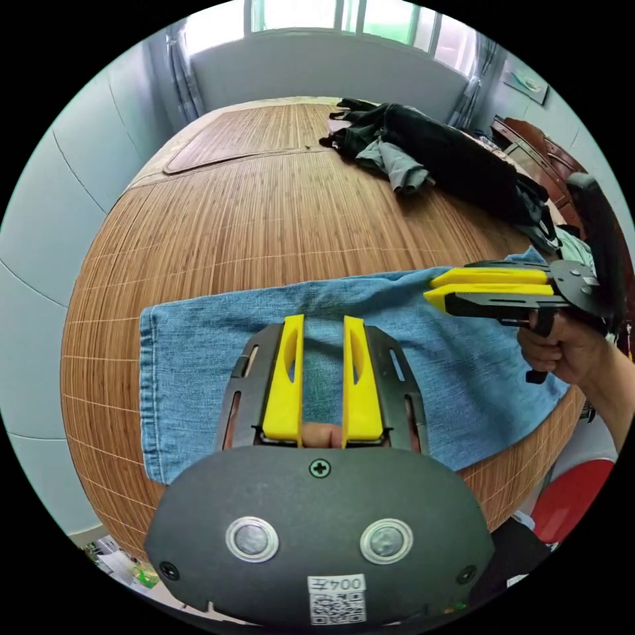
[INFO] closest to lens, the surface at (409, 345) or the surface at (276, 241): the surface at (409, 345)
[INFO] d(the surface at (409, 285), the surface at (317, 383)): 17.1 cm
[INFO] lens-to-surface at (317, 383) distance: 19.8 cm
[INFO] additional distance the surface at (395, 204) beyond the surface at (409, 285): 7.3 cm
